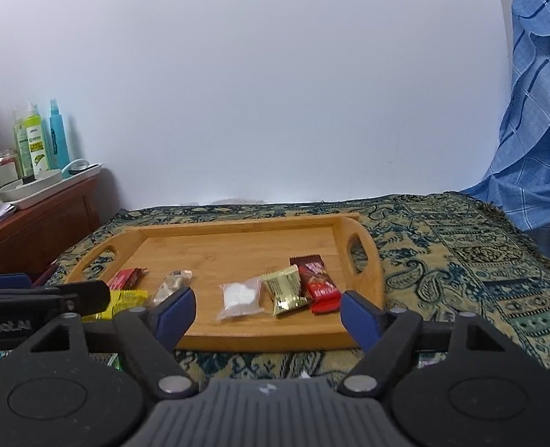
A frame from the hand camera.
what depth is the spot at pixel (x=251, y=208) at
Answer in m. about 0.655 m
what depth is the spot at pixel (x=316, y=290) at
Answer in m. about 0.302 m
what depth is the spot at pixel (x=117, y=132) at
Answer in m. about 0.708 m
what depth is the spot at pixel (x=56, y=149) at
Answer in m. about 0.664 m
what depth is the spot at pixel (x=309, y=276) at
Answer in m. about 0.327 m
